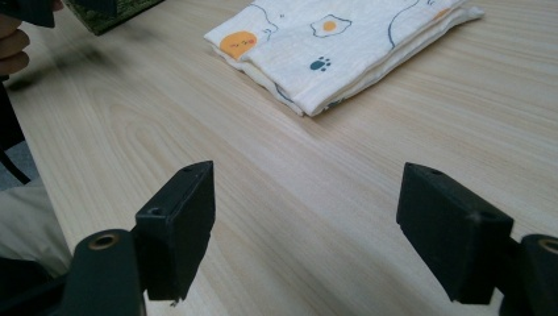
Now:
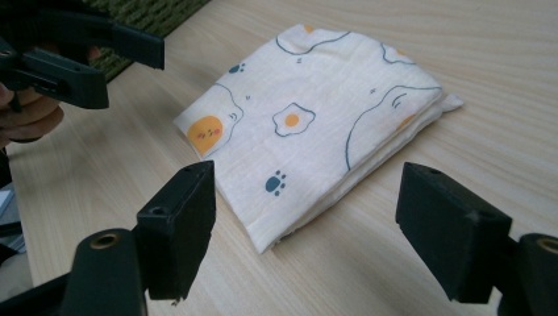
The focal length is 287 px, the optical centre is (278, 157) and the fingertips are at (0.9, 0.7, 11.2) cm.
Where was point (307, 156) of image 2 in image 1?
[349, 43]
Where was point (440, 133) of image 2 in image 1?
[465, 36]
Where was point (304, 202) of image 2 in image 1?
[353, 70]
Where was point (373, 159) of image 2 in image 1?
[413, 43]
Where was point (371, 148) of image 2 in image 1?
[413, 30]
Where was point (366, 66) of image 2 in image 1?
out of view
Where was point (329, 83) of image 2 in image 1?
out of view
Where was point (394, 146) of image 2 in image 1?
[430, 35]
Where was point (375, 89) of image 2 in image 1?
out of view
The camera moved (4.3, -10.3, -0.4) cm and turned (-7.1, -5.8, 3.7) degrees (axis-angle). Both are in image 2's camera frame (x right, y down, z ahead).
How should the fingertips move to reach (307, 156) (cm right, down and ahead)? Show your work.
In image 1: (349, 43)
Lens distortion: small
Corrected for the turn = (349, 43) rotated by (7.1, 5.8, -3.7) degrees = (377, -11)
Disparity in y = -11 - 156 = -167 px
Pixels from centre = -11 - 157 = -168 px
Depth = (focal length · move down - pixels from centre · move ahead) / disparity = (287 · (-10.3) - (-168) · (-0.4)) / (-167) = (-2956.1 - 67.2) / (-167) = -3023.3 / (-167) = 18.1 cm
Right of the camera = (x - centre x) · depth / focal length = (307 - 278) · 18.1 / 287 = 1.8 cm
Down from the camera = (y - centre y) · depth / focal length = (156 - 157) · 18.1 / 287 = -0.1 cm
From the fingertips = (right, down, depth) - fingertips = (1.8, -0.1, 18.1) - (0.9, 0.7, 11.2) = (0.9, -0.8, 6.9) cm
Between the fingers? no
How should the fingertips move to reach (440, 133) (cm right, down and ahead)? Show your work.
In image 1: (465, 36)
Lens distortion: small
Corrected for the turn = (465, 36) rotated by (7.1, 5.8, -3.7) degrees = (514, -35)
Disparity in y = -35 - 133 = -168 px
Pixels from centre = -35 - 157 = -192 px
Depth = (focal length · move down - pixels from centre · move ahead) / disparity = (287 · (-10.3) - (-192) · (-0.4)) / (-168) = (-2956.1 - 76.8) / (-168) = -3032.9 / (-168) = 18.1 cm
Right of the camera = (x - centre x) · depth / focal length = (440 - 278) · 18.1 / 287 = 10.2 cm
Down from the camera = (y - centre y) · depth / focal length = (133 - 157) · 18.1 / 287 = -1.5 cm
From the fingertips = (right, down, depth) - fingertips = (10.2, -1.5, 18.1) - (0.9, 0.7, 11.2) = (9.3, -2.2, 6.9) cm
Between the fingers? no
